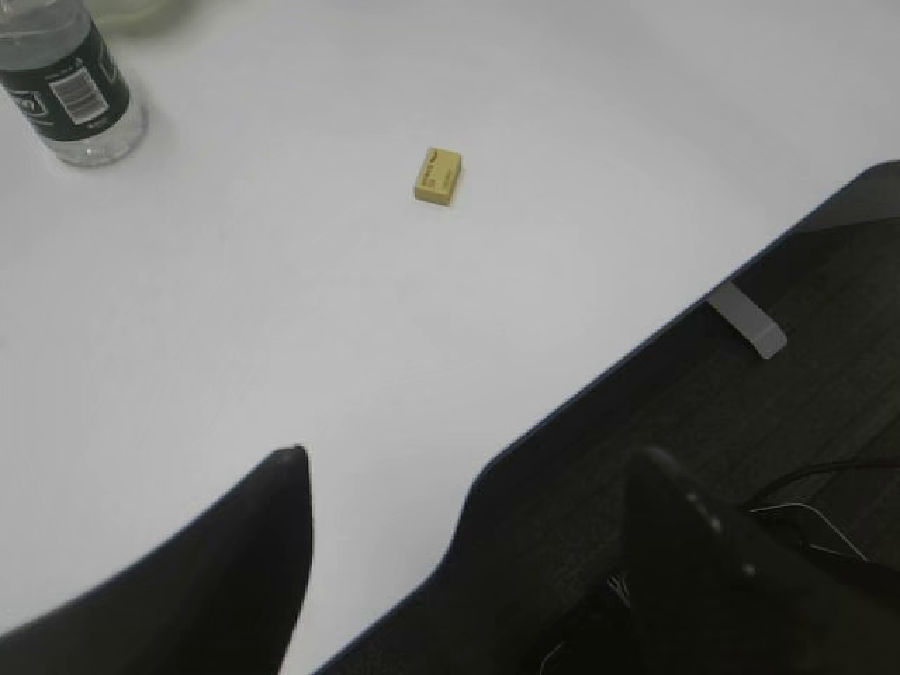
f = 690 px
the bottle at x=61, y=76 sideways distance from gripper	Left by 19.7 centimeters
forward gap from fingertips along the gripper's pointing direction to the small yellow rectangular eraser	30.7 centimeters
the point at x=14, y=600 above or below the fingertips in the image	Below
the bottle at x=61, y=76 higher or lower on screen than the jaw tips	Higher
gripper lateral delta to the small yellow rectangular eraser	Left by 0.9 centimeters
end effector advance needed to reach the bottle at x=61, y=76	26.3 centimeters
